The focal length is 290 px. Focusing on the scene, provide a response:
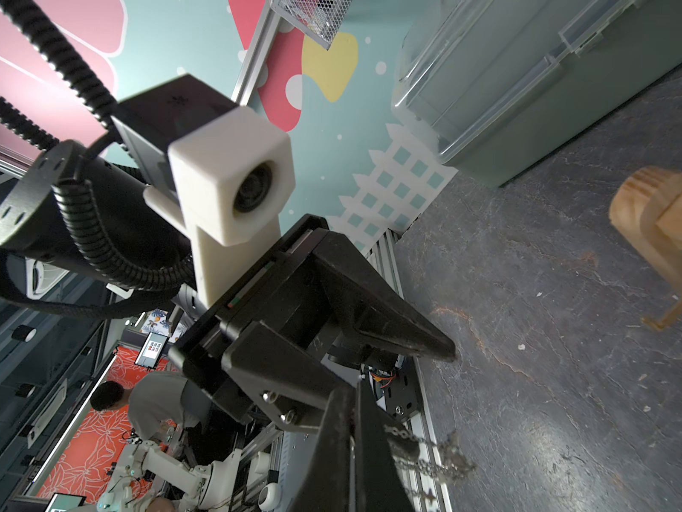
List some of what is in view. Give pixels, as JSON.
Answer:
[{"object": "necklace", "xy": [456, 462]}]

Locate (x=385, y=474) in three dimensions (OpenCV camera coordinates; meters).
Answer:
(0.010, 0.045, 0.065)

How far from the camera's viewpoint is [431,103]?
1.215 ft

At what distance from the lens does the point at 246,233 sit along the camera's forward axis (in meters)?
0.105

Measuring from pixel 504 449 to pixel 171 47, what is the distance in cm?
73.3

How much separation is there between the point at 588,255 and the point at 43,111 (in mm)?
919

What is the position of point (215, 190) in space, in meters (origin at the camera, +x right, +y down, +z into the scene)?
(-0.037, -0.018, 0.086)

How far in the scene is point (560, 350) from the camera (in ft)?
0.936

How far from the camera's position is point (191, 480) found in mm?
869

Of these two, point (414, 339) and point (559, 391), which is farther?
point (559, 391)

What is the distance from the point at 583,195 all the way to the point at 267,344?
383 mm

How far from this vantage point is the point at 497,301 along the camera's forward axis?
14.57 inches

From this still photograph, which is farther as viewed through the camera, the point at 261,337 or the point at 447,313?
the point at 447,313

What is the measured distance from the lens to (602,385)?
24.6cm

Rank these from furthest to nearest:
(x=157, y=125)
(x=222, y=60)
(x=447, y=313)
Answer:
1. (x=222, y=60)
2. (x=447, y=313)
3. (x=157, y=125)

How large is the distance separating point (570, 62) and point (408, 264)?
37.4 centimetres

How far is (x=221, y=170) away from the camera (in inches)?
3.40

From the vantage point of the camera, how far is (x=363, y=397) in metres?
0.090
